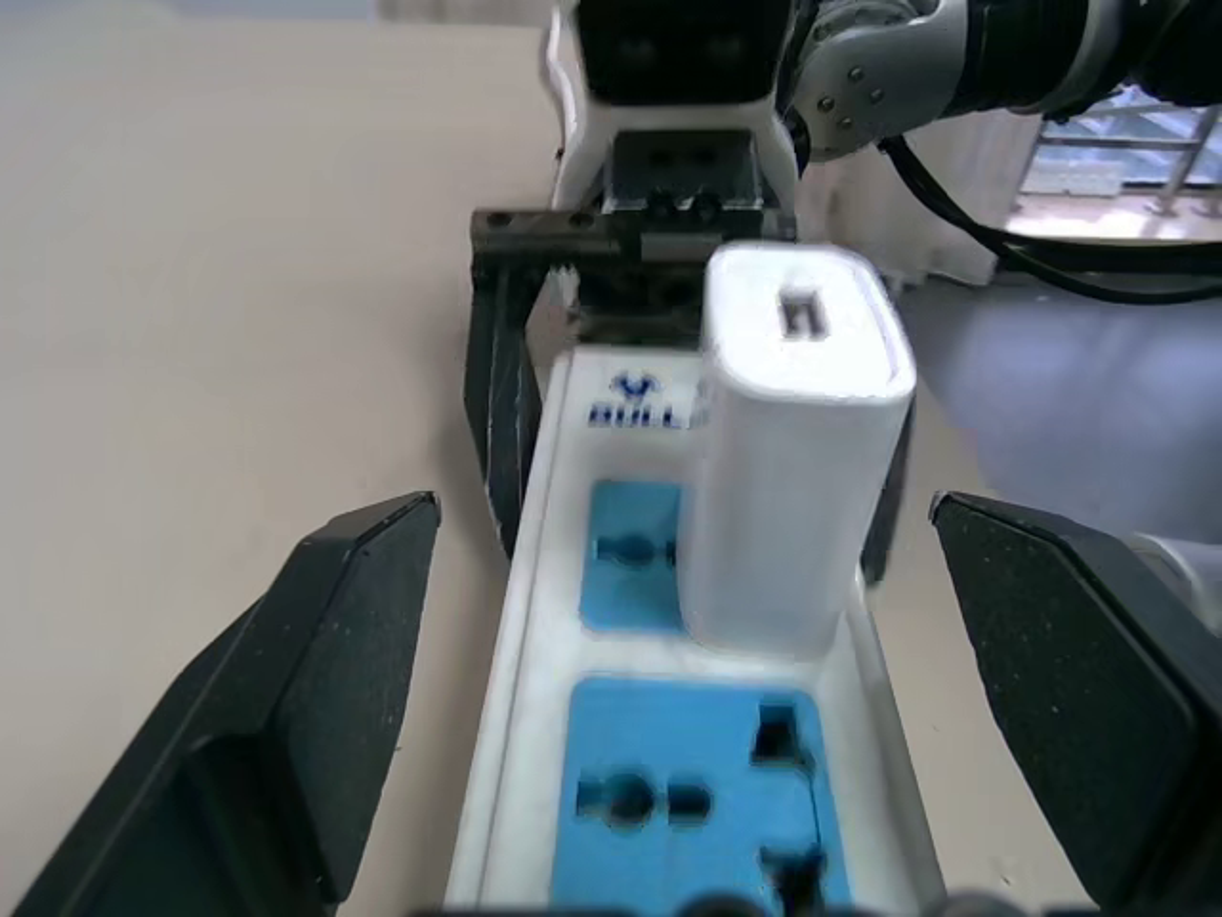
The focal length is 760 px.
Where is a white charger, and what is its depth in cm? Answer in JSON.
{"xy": [799, 459], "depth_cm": 9.5}
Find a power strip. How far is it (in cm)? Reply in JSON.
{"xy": [709, 767], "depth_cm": 10.2}
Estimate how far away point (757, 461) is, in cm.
9.6
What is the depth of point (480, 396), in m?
0.17
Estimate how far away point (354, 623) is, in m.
0.07
